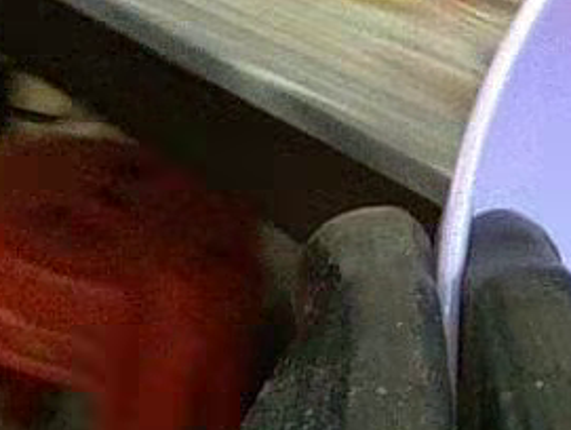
real distance pixel 161,251 to pixel 407,374: 78.8 cm
viewer distance to pixel 79,167: 92.8 cm
3D distance between pixel 496,393 and pixel 403,285: 1.3 cm
